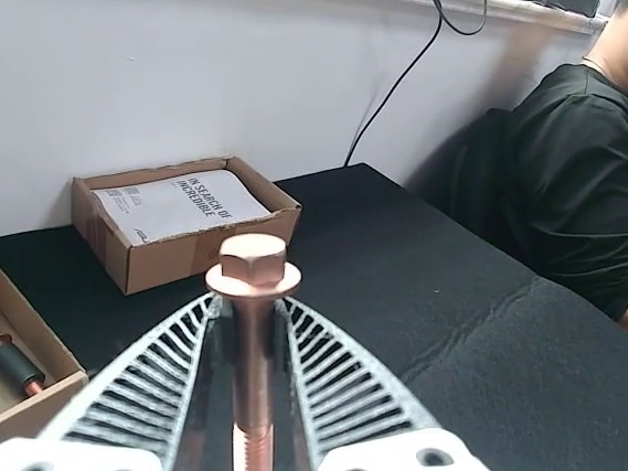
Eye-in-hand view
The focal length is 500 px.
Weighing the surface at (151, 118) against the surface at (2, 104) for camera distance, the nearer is the surface at (2, 104).
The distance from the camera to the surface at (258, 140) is 0.564 m.
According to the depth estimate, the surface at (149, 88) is 0.438 m from the camera.
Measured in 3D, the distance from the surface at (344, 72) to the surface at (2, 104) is 0.372 m.
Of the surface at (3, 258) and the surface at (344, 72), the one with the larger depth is the surface at (344, 72).
